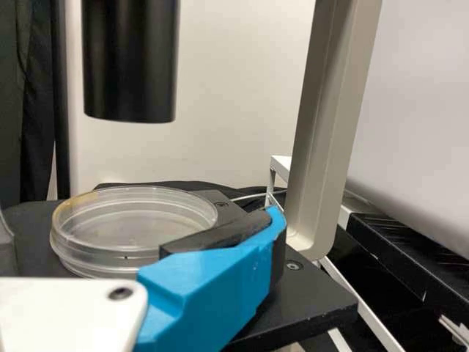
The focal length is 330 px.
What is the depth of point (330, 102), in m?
0.223
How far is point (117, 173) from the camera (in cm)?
93.3
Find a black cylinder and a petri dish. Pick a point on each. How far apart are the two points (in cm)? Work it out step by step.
Black cylinder: pixel (129, 34), depth: about 14.1 cm
Petri dish: pixel (108, 231), depth: about 17.8 cm
Gap in the image plane: about 9.3 cm
Depth gap = 17.8 - 14.1 = 3.7 cm
Distance = sqrt(gap in the image plane^2 + depth gap^2) = sqrt(9.3^2 + 3.7^2) = 10.0 cm
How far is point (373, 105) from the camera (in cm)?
34.7
